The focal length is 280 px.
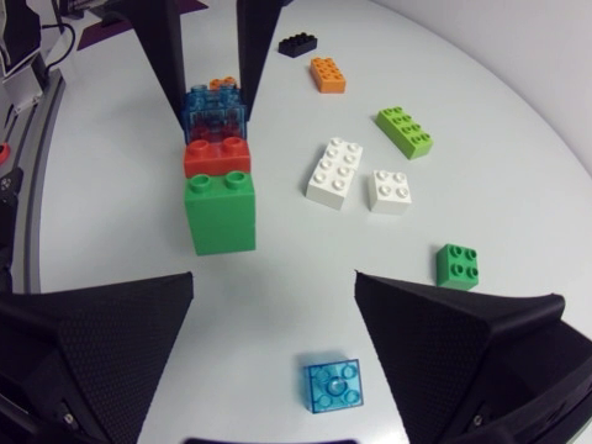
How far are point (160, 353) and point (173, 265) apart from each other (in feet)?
0.417

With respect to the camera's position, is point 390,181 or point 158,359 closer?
point 158,359

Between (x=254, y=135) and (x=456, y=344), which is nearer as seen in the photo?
(x=456, y=344)

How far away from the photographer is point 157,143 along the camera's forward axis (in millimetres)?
257

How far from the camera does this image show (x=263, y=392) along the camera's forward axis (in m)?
0.155

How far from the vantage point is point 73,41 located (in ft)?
0.763

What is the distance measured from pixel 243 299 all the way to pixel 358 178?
0.148m

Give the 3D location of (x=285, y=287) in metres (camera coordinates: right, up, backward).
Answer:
(-0.007, -0.046, -0.194)

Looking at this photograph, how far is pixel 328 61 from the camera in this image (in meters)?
0.333

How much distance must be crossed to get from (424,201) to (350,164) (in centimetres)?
8.2

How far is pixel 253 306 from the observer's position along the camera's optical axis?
185mm

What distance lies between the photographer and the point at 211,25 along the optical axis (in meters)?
0.451

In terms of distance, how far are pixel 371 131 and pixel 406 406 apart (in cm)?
27.7

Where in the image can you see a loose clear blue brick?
[332, 385]

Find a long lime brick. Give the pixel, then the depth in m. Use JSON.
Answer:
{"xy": [405, 131], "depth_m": 0.267}

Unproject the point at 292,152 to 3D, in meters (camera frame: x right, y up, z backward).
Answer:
(-0.003, 0.066, -0.262)

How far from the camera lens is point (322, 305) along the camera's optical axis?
190 mm

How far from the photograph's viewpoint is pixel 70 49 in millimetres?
235

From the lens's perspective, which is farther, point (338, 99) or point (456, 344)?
point (338, 99)
